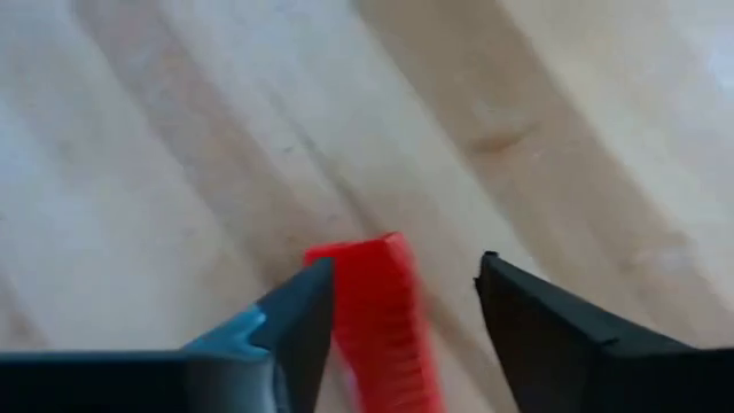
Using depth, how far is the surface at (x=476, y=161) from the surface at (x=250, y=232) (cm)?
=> about 8.7 cm
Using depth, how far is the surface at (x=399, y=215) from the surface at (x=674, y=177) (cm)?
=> about 9.8 cm
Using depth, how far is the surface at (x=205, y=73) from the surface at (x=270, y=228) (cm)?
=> about 6.3 cm
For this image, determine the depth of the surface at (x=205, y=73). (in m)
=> about 0.139 m
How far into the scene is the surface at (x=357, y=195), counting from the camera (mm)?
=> about 136 mm
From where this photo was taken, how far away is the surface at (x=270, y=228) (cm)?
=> about 13.8 cm
